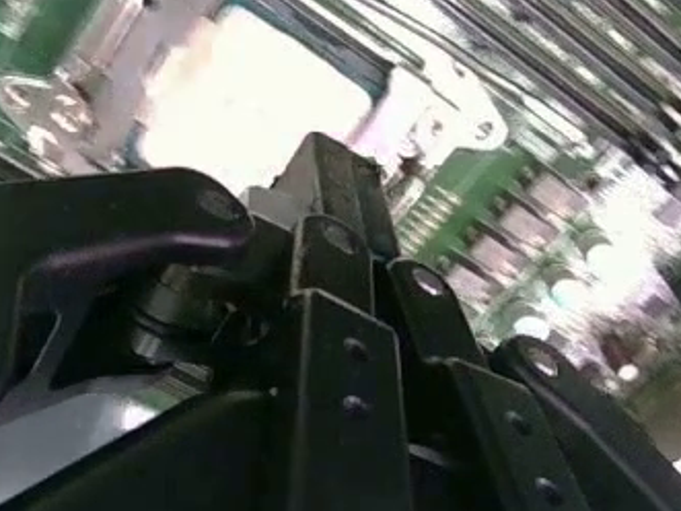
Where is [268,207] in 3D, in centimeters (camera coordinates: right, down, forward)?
(-1.1, -0.8, 12.8)

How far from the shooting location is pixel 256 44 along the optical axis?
0.175m

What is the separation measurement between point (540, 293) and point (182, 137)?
0.104 metres

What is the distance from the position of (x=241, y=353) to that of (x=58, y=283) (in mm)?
30

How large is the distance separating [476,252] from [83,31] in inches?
4.26

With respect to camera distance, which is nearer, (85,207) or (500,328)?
(85,207)

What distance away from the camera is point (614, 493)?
104 millimetres

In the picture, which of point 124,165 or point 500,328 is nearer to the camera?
point 124,165

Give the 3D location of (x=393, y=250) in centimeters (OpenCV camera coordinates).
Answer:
(0.8, -0.1, 13.3)

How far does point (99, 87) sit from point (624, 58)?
119 mm

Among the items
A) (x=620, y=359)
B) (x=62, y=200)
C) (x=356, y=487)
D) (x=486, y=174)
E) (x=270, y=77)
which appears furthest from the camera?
(x=620, y=359)

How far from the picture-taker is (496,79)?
0.190m

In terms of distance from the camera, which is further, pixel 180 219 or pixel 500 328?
pixel 500 328

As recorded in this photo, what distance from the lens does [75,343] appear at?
0.334ft

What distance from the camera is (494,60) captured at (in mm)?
188

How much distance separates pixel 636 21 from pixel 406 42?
0.052m

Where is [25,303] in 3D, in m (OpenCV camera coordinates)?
(-0.032, 0.005, 0.082)

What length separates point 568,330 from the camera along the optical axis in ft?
0.761

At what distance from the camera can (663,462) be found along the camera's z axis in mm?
110

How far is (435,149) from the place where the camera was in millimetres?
195

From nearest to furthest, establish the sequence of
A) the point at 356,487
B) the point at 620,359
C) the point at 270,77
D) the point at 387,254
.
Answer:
the point at 356,487 < the point at 387,254 < the point at 270,77 < the point at 620,359

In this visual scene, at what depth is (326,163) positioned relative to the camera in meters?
0.145

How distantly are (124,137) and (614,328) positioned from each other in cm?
14.2
